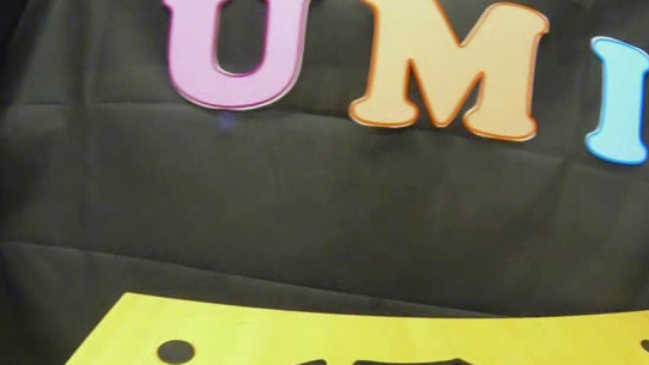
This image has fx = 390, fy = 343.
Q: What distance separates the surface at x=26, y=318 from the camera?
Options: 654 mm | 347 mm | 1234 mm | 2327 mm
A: 654 mm
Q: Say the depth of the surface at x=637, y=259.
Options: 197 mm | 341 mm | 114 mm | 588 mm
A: 588 mm
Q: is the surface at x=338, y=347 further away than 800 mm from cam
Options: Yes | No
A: No
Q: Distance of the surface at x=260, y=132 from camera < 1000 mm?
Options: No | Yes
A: Yes
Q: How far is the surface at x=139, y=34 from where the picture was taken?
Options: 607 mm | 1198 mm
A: 607 mm
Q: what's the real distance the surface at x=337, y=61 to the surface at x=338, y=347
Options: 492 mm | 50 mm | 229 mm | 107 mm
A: 492 mm
